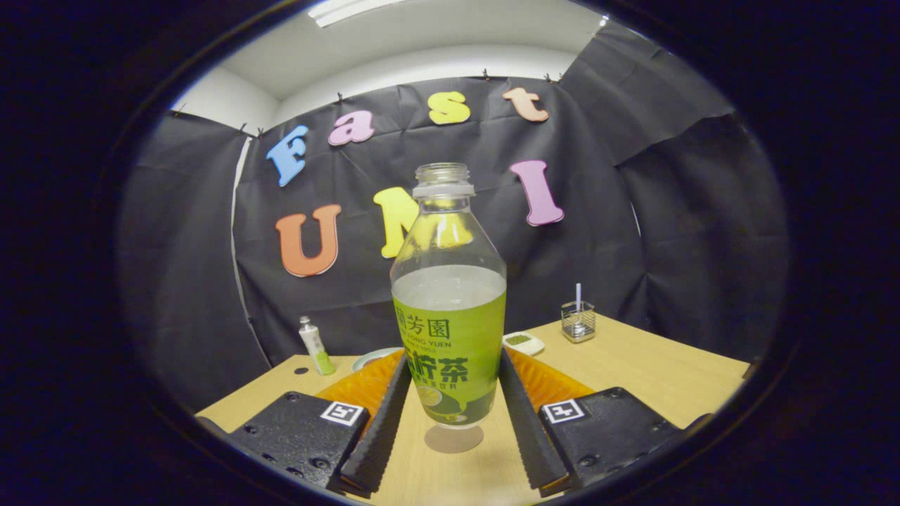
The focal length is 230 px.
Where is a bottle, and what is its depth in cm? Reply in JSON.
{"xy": [448, 269], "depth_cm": 9.8}
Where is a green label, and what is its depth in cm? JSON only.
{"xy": [451, 338], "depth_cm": 9.8}
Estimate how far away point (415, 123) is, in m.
0.809
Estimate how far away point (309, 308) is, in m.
0.725
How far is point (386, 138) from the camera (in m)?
0.812
